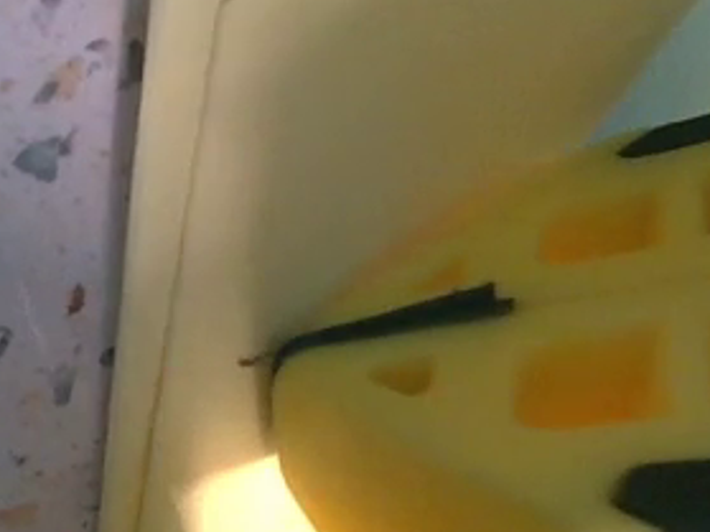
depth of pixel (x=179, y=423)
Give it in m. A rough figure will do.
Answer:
0.08
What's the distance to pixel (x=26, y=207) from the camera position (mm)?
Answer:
68
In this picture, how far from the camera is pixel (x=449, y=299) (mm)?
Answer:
85
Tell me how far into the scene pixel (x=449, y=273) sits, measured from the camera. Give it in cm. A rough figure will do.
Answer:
9
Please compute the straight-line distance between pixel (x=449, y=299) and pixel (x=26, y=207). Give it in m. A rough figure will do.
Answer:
0.04
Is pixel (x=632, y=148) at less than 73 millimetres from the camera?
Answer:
no
